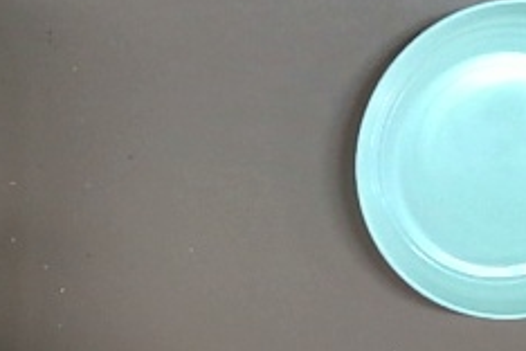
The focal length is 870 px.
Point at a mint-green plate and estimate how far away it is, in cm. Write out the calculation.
Pixel: (518, 131)
Edges: (514, 1), (514, 318)
Span in the image = 318 - 1 = 317 px
Actual span ≈ 19.8 cm
Depth = focal length * actual span / span in the image = 870 * 19.8 / 317 = 54.3 cm
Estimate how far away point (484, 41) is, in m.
0.536
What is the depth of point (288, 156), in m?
0.557
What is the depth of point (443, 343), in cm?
57.9
